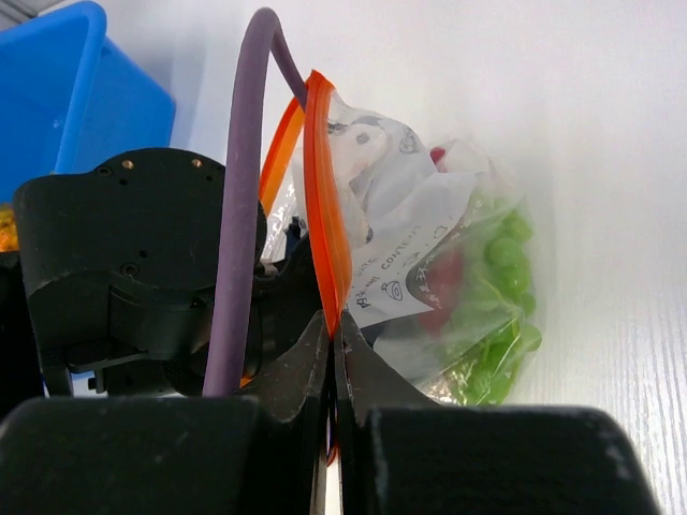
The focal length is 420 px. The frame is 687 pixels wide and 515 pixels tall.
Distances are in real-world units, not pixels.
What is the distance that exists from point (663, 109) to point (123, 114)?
18.59 inches

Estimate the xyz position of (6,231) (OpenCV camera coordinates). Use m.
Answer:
(-0.368, -0.033, 0.454)

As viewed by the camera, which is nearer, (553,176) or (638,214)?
(638,214)

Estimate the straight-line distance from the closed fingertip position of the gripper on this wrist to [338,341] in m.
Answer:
0.04

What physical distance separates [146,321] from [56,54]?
0.50 metres

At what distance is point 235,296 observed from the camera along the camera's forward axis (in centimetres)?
9.2

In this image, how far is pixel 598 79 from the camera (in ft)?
1.00

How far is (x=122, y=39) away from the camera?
0.59 metres

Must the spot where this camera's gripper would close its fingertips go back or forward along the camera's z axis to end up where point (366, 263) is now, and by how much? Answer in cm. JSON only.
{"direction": "forward", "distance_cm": 5.2}

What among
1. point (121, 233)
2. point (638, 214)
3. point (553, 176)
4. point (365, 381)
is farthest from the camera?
point (553, 176)

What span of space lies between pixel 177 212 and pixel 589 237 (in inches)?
10.67

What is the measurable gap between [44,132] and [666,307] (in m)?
0.75

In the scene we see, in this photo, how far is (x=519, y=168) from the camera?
1.040ft

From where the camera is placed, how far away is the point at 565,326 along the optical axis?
283mm

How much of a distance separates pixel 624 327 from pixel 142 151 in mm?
291

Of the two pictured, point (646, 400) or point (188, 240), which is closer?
point (188, 240)

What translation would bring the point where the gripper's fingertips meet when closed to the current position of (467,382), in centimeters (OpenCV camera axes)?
(9.1, 6.5, 14.5)

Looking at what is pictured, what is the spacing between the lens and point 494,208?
30.8 cm

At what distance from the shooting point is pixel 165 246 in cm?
12.6

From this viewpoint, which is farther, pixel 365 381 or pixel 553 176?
pixel 553 176

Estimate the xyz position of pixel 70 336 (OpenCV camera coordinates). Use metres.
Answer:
(-0.091, 0.025, 0.139)

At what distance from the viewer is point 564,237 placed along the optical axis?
294mm

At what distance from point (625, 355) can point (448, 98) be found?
236 mm

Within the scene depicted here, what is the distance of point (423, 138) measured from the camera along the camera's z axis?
1.171 ft

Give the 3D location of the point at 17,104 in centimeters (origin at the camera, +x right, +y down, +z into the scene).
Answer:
(-44.6, -21.4, 56.9)

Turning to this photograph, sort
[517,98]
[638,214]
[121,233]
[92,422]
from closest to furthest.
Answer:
[92,422], [121,233], [638,214], [517,98]

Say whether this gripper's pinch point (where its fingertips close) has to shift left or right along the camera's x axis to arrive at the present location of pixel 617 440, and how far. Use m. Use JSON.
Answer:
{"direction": "right", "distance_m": 0.025}
